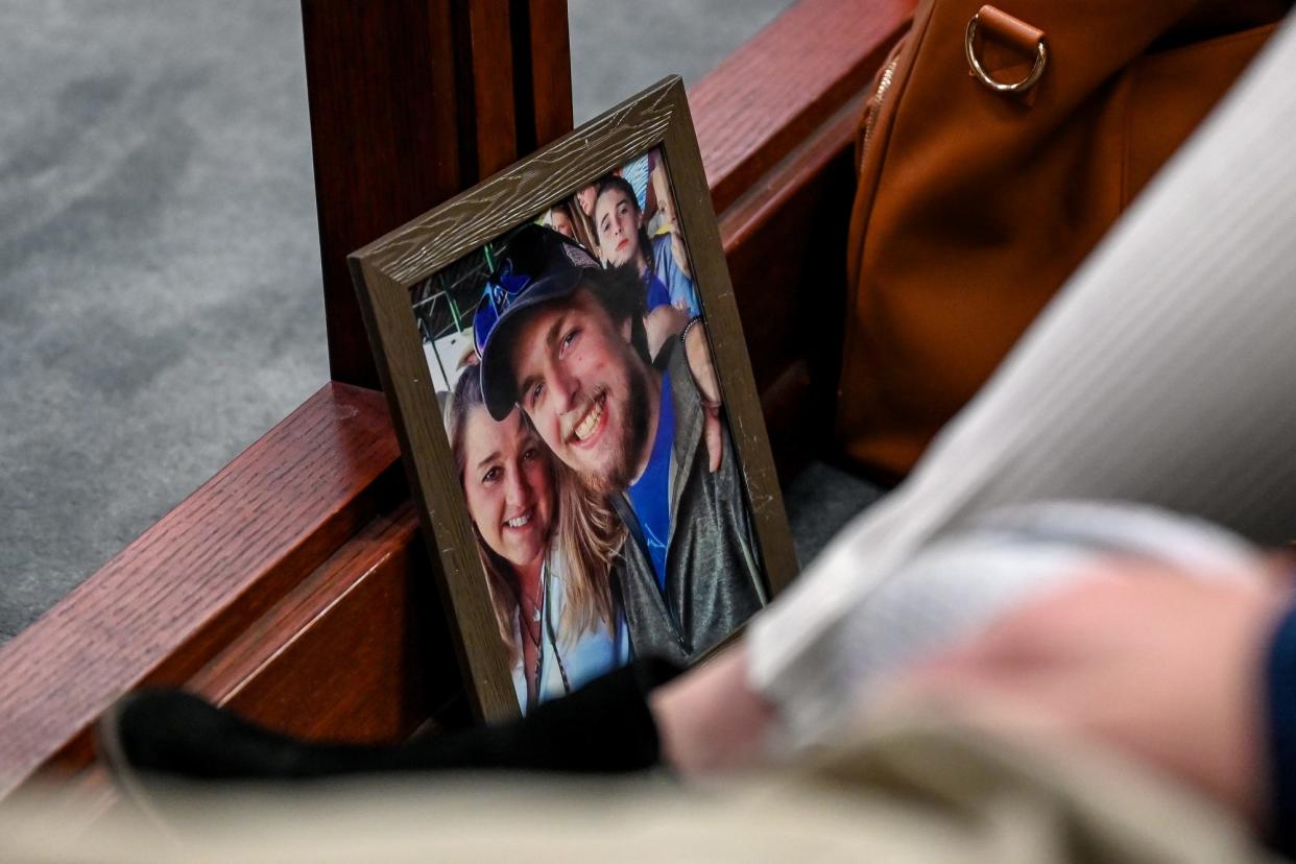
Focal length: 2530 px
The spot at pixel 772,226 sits 1.51 m from the camera.
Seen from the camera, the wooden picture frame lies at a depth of 1.24 m.
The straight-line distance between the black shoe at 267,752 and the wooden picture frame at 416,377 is 0.29 m.
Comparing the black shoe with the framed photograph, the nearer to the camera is the black shoe.
